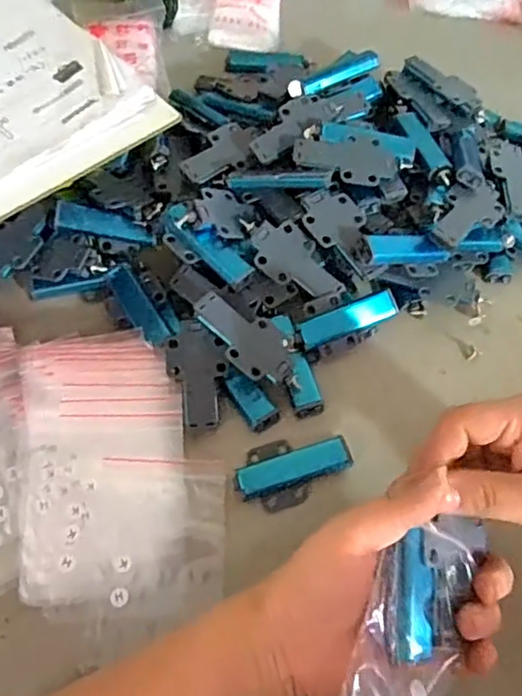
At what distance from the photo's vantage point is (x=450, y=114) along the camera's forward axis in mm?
494

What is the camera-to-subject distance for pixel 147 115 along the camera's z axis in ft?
1.213

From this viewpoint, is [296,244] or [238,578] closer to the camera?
[238,578]

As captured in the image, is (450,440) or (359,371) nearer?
(450,440)

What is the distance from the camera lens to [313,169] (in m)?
0.437

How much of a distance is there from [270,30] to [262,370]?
1.296 feet

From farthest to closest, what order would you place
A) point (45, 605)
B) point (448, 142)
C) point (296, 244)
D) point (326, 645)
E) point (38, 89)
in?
point (448, 142) → point (296, 244) → point (38, 89) → point (45, 605) → point (326, 645)

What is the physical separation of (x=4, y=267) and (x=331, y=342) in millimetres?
244

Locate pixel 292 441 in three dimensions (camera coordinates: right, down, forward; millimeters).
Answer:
(22, 63, 399)

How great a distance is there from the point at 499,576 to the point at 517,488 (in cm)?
4.6

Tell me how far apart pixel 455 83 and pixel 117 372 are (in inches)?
15.32

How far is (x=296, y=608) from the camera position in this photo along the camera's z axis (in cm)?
27.8

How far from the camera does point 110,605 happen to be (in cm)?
34.6

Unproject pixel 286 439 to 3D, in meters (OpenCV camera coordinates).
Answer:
(0.018, 0.062, 0.398)

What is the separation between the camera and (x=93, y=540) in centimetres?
35.6

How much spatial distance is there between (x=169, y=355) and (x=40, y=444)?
9.8 cm

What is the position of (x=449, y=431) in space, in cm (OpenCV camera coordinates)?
(9.6, 4.3, 29.6)

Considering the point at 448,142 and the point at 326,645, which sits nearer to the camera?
the point at 326,645

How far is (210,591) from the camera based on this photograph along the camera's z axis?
13.98 inches

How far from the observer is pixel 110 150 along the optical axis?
356 mm

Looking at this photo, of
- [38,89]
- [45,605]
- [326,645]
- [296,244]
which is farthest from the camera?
[296,244]

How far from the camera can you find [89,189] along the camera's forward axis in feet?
1.471

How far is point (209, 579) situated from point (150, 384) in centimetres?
12.9
